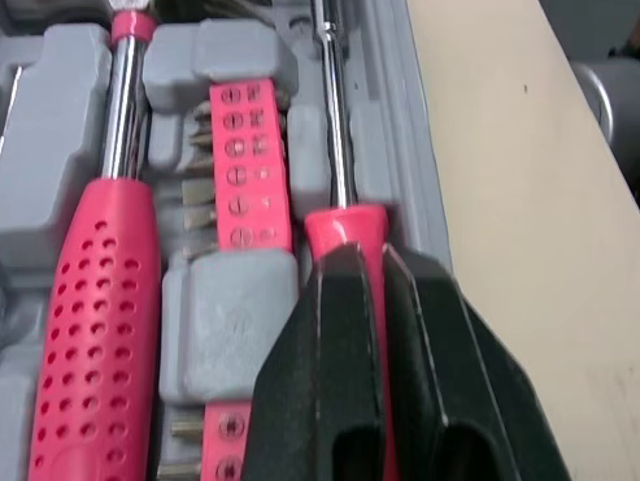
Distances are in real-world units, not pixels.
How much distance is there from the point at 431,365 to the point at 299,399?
17mm

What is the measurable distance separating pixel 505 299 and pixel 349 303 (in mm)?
59

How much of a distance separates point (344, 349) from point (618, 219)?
9.7cm

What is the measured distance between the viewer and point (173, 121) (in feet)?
0.421

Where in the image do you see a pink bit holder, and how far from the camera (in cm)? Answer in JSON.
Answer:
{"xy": [242, 150], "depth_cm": 11.4}

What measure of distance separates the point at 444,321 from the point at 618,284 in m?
0.075

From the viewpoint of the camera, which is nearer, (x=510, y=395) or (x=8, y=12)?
(x=510, y=395)

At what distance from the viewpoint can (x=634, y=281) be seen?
11.8 centimetres

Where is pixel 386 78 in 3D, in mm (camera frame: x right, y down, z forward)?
(16, -40, 127)

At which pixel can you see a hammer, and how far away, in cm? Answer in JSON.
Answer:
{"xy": [105, 333], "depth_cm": 9.7}

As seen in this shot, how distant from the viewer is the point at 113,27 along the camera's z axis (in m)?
0.133

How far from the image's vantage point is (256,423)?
60 mm

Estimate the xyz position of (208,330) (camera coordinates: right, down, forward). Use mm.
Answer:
(-21, 17, 96)

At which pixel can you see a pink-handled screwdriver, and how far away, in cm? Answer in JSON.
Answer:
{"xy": [332, 111], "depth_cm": 12.2}

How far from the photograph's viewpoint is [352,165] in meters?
0.115

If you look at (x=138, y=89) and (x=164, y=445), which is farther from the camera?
(x=138, y=89)

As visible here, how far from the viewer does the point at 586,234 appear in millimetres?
125

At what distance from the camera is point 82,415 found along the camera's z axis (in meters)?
0.090

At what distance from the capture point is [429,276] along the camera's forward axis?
0.080 metres

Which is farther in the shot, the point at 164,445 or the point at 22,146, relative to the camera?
the point at 22,146
